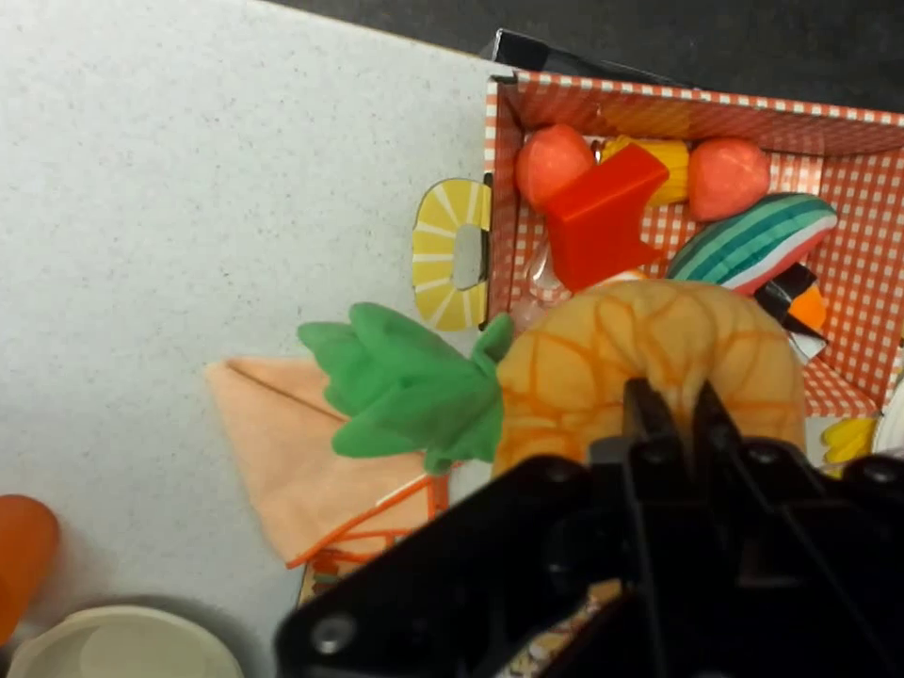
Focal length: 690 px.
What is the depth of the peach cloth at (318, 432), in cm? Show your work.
Physical span: about 12.5 cm
Edge pixels: (293, 359), (354, 531)
Span in pixels = sqrt((354 - 293)^2 + (531 - 359)^2) = 182 px
Distance from the camera = focal length * physical span / span in pixels = 690 * 12.5 / 182 = 47.4 cm
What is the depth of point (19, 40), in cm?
38.1
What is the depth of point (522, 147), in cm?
42.5
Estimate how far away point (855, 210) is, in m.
0.45
